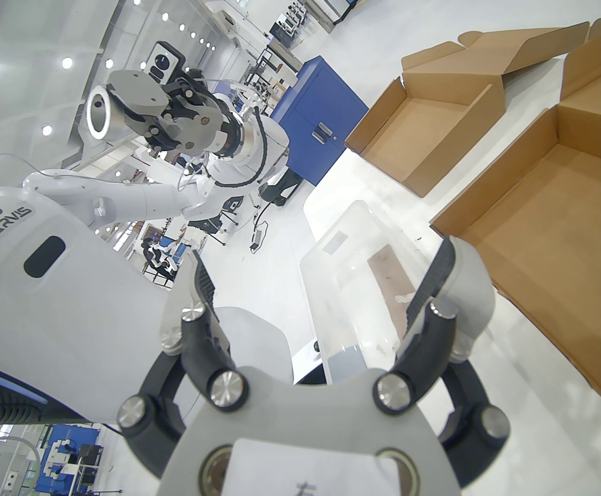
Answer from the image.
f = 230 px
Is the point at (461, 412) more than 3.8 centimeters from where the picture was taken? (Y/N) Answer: Y
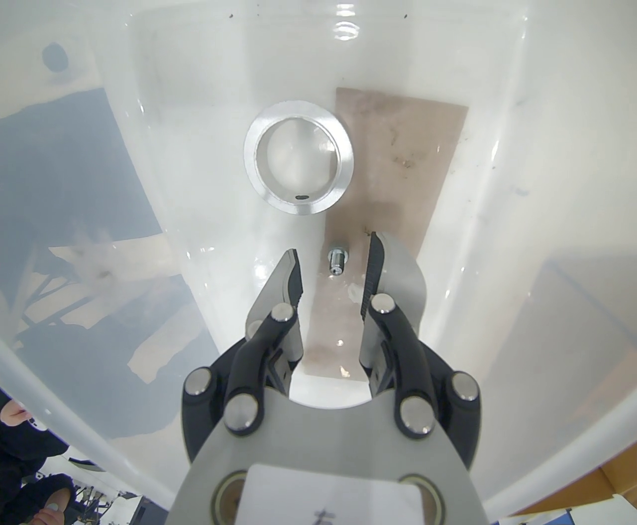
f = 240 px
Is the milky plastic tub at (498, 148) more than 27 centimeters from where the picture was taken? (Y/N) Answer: N
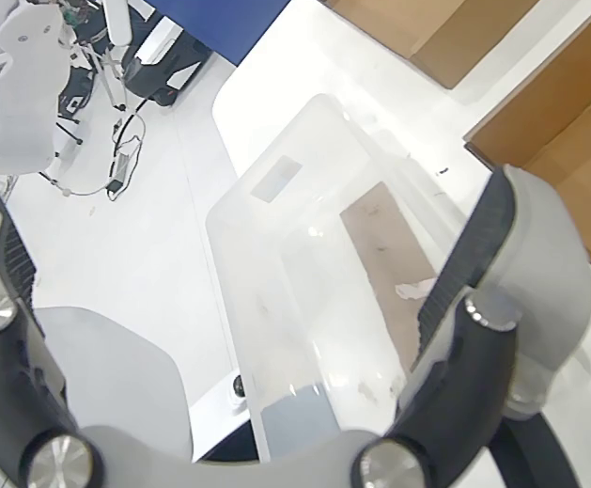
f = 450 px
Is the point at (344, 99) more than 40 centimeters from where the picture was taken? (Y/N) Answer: Y
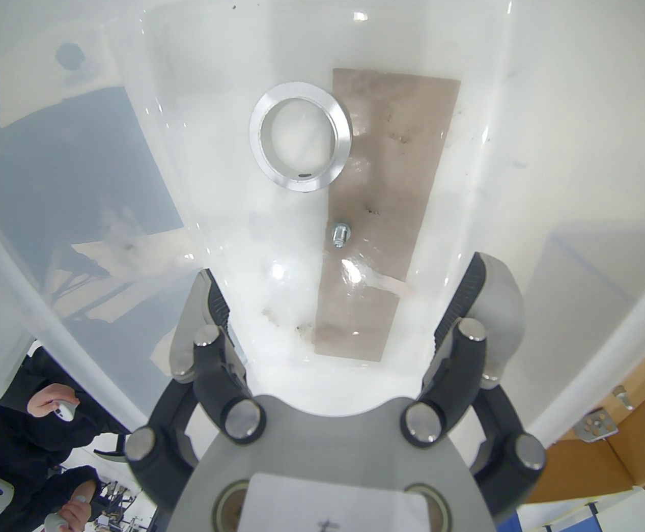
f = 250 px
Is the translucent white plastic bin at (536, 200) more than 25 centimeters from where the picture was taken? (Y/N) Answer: N
